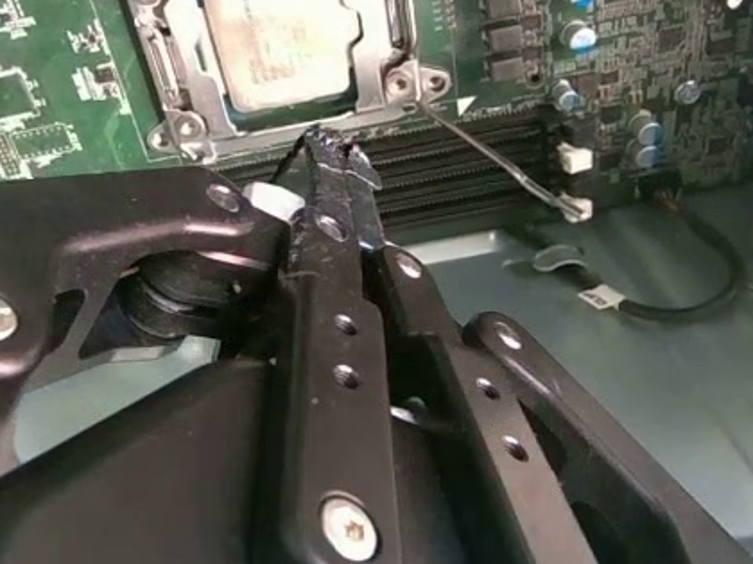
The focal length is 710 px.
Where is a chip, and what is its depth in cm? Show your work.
Pixel: (284, 29)
Edge pixels: (215, 53), (357, 17)
Size in the image = sqrt((357 - 215)^2 + (53 - 17)^2) = 146 px
Real size: about 4.5 cm
Depth = focal length * real size / size in the image = 710 * 4.5 / 146 = 21.9 cm
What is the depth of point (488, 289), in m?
0.249
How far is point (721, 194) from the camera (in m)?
0.249
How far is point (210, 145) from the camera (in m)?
0.243
